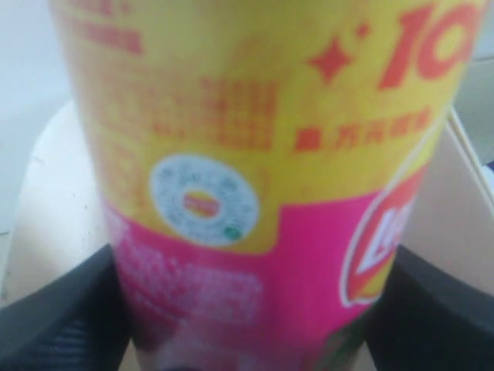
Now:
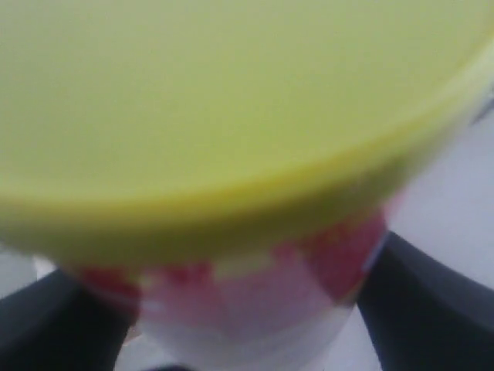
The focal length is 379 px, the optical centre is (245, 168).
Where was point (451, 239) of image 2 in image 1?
out of view
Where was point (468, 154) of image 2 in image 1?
out of view
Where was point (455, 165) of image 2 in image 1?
out of view
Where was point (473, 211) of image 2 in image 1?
out of view
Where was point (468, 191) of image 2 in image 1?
out of view
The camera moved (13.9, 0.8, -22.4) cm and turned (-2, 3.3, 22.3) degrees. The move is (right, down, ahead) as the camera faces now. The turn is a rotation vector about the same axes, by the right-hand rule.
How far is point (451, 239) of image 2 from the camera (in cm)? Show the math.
In image 1: out of view, so can't triangulate
Estimated depth ≈ 41.4 cm
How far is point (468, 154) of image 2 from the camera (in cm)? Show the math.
In image 1: out of view, so can't triangulate
Estimated depth ≈ 44.3 cm
